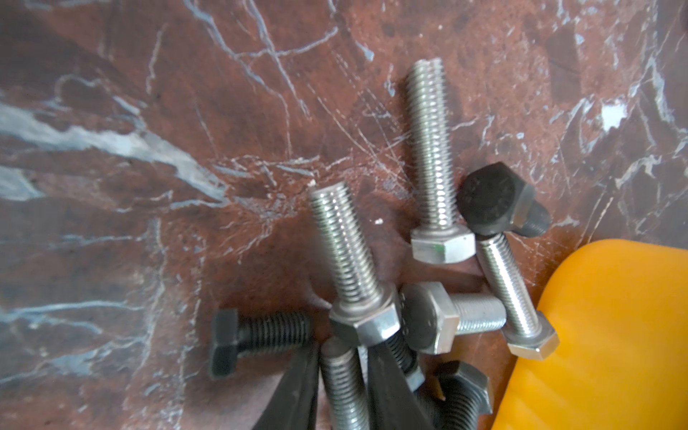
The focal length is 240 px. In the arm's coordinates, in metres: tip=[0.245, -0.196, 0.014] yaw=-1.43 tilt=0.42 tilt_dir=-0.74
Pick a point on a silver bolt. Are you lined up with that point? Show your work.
Silver bolt: pixel (346, 404)
Where the gripper would land: (342, 350)
Error right in the picture ≈ -0.002 m
Error up in the picture ≈ -0.013 m
Picture right, in the arm's axes = (cos(yaw), sin(yaw)) = (cos(-1.43), sin(-1.43)) = (0.140, -0.990)
Picture up, in the arm's axes = (-sin(yaw), cos(yaw)) = (0.990, 0.140)
Move = error right · picture right + error up · picture up = -0.002 · (0.140, -0.990) + (-0.013) · (0.990, 0.140) = (-0.013, 0.000) m
Target = tip + move = (0.245, -0.196) + (-0.013, 0.000) = (0.232, -0.196) m
Length of the move = √((-0.013)² + 0.000²) = 0.013 m
Lined up (within 0.02 m)? 0.013 < 0.02, so yes
